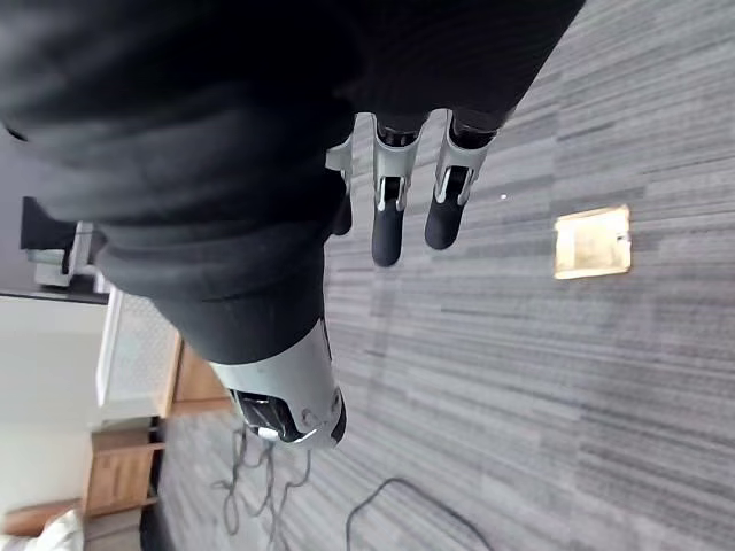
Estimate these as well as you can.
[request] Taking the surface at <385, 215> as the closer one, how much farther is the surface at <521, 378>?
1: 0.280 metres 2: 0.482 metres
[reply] 2: 0.482 metres
